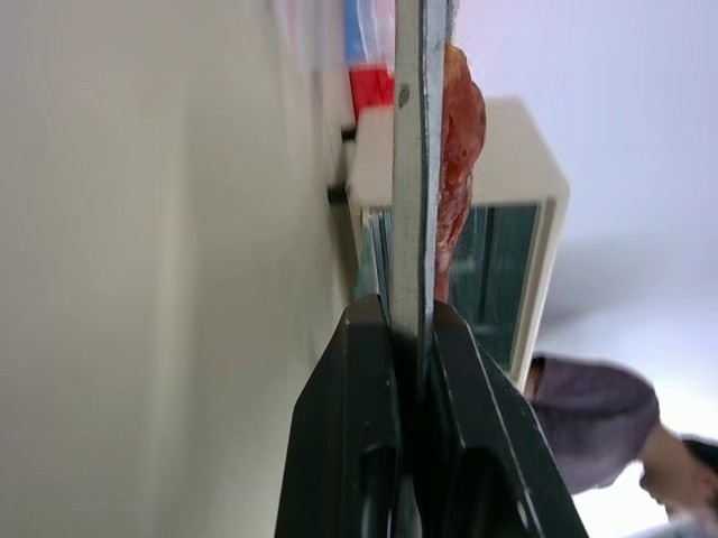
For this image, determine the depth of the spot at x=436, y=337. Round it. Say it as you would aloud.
seven centimetres
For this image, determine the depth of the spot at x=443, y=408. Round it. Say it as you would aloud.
six centimetres
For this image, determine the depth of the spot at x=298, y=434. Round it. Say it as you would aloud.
six centimetres
